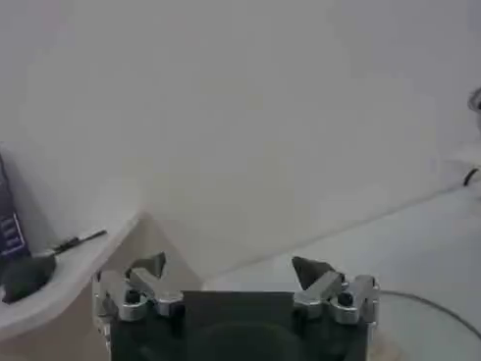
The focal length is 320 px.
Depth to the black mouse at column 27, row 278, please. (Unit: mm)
440 mm

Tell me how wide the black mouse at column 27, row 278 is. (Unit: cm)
7.8 cm

